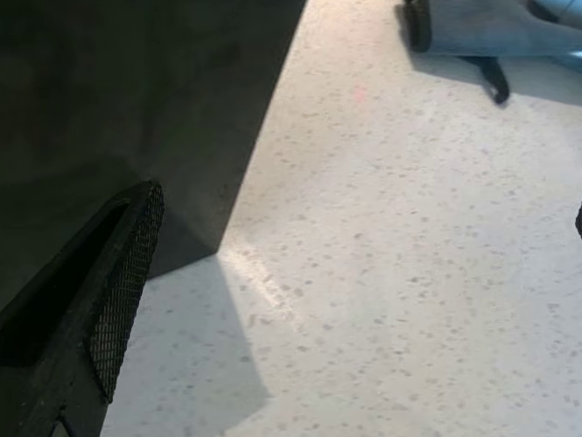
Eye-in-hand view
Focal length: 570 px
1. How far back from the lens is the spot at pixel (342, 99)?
36.8 centimeters, roughly.
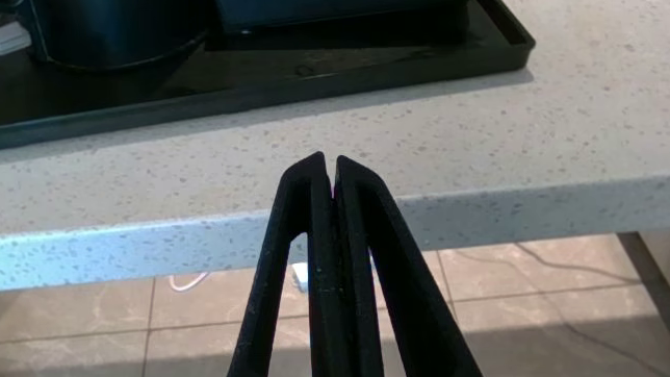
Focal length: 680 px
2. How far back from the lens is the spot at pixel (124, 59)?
44.4 centimeters, roughly.
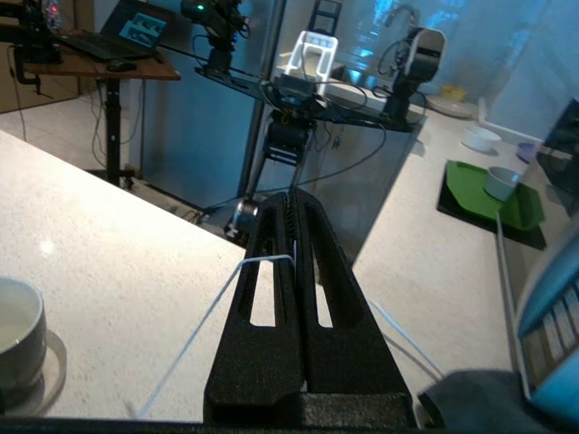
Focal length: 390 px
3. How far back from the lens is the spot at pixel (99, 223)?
56.2 centimeters, roughly.
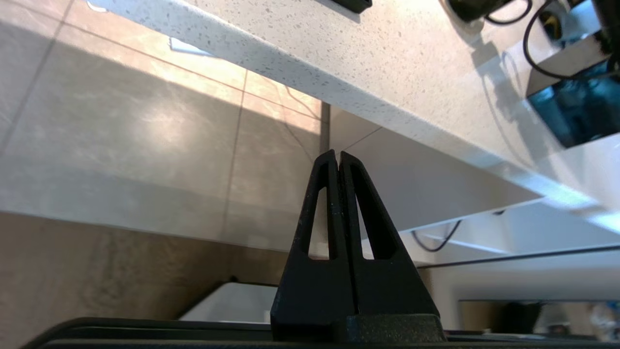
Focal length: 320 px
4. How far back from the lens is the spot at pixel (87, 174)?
91.2 centimeters, roughly.
